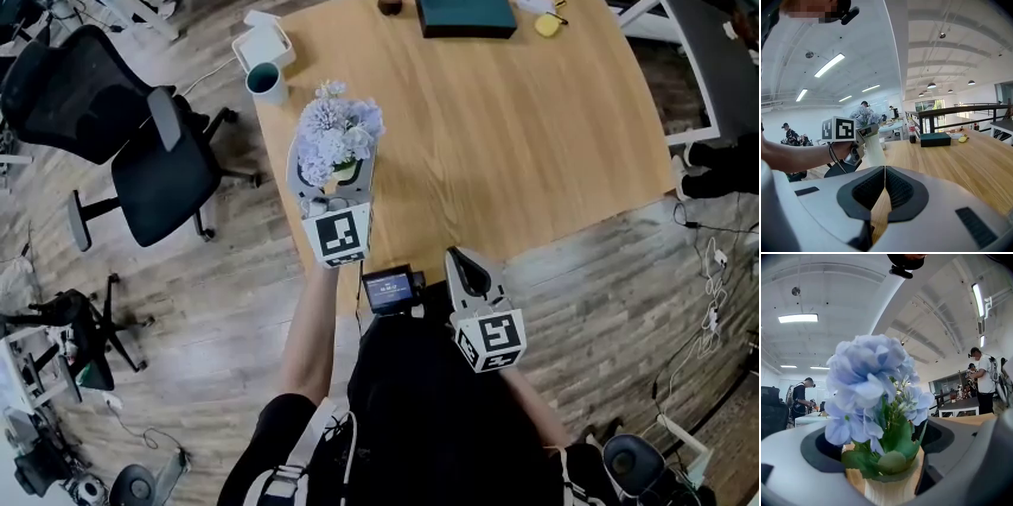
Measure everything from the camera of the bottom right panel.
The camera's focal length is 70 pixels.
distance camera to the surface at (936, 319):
199cm
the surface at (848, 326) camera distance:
218cm
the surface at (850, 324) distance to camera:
211cm
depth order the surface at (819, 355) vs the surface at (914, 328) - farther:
The surface at (819, 355)
